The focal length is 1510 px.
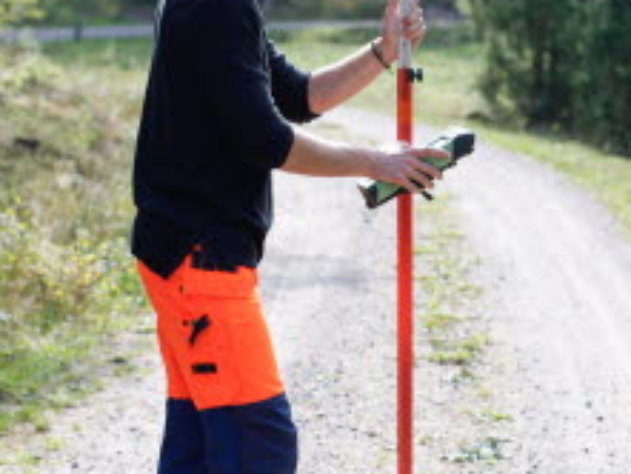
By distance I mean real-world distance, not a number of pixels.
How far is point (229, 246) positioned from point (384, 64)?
3.02 ft

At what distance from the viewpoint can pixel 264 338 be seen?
180 inches

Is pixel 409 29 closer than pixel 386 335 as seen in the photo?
Yes

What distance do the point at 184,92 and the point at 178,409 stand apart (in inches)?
40.8

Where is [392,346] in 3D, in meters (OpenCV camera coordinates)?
(0.51, 0.73, 10.06)

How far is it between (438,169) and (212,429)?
1036 millimetres

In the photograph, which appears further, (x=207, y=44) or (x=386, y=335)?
(x=386, y=335)

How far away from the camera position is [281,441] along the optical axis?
14.9 ft

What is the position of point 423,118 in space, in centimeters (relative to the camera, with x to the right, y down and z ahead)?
(195, -213, 2733)

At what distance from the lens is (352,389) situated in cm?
892

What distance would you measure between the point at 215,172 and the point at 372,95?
26544mm

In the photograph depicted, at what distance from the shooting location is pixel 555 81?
2639 centimetres

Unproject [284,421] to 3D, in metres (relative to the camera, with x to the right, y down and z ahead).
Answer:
(-0.09, 0.56, 4.56)

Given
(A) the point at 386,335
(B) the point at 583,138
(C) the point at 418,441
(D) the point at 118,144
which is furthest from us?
(B) the point at 583,138

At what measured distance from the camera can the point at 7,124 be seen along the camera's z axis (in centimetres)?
1777

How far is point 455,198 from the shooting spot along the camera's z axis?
1671cm

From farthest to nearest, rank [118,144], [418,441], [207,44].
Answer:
[118,144], [418,441], [207,44]

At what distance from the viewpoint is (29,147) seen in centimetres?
1664

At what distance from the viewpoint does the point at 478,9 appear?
27141 mm

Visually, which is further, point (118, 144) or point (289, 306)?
point (118, 144)

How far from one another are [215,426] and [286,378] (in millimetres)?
4582

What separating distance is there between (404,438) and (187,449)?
75 cm

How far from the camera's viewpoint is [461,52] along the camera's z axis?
4294 cm
